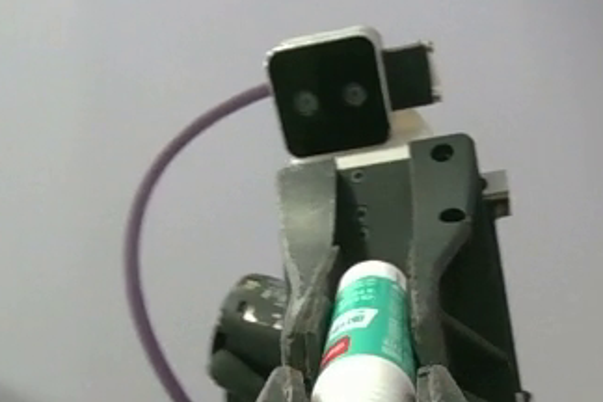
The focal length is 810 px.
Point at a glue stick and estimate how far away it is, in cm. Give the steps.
Pixel: (361, 399)
Opposite edges: (315, 384), (414, 384)
Span in the image = 414 - 315 = 99 px
Physical span ≈ 1.8 cm
Distance = focal length * physical span / span in the image = 810 * 1.8 / 99 = 14.7 cm
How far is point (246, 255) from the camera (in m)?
0.778
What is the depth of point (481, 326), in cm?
25.5
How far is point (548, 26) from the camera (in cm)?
67.2
